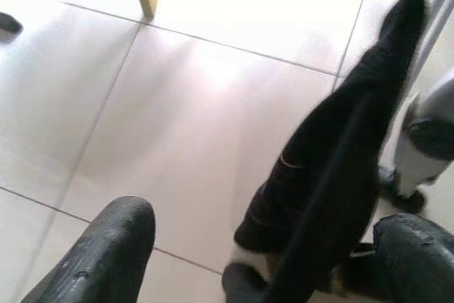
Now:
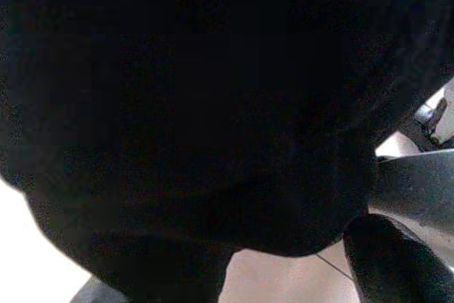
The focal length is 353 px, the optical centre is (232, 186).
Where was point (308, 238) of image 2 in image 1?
out of view
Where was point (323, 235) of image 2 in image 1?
out of view
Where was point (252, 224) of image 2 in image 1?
out of view
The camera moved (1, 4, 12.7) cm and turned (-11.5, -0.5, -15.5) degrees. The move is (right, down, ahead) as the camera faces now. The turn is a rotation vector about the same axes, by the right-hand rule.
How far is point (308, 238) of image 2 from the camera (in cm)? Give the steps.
Same point in image 1: out of view, so can't triangulate
Depth by eye ≈ 7.2 cm
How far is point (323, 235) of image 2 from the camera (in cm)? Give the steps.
Same point in image 1: out of view, so can't triangulate
Depth by eye ≈ 7.4 cm
